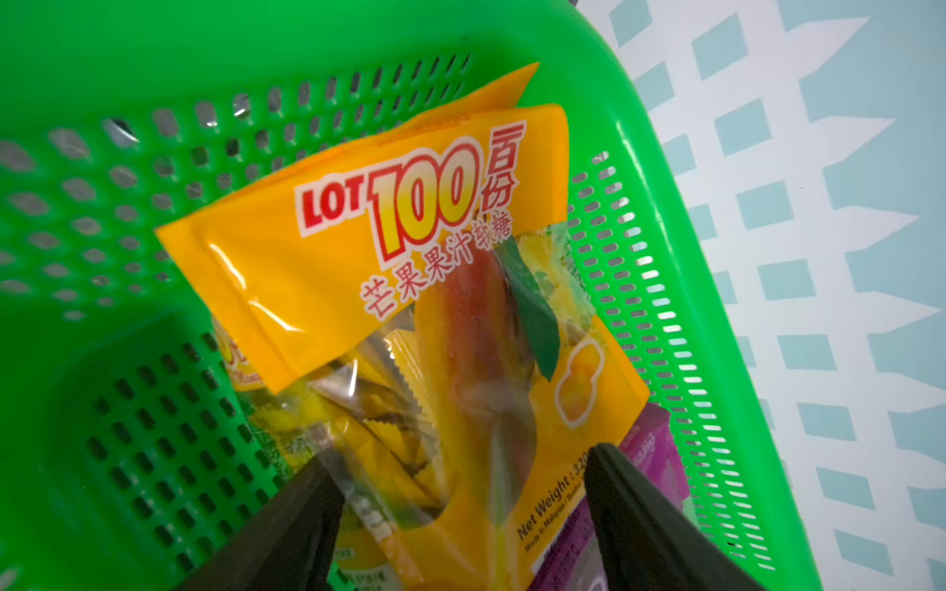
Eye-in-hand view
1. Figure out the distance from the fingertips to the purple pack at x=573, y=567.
0.069 m
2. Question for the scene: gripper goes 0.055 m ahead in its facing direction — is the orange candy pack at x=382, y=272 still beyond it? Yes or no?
no
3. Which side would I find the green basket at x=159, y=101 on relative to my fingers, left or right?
left
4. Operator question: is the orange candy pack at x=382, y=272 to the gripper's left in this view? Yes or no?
yes
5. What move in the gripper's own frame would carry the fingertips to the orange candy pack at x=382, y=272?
0.027 m left / 0.046 m up / 0.032 m forward
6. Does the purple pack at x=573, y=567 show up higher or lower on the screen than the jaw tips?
lower
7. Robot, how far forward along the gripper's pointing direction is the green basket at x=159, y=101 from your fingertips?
0.021 m
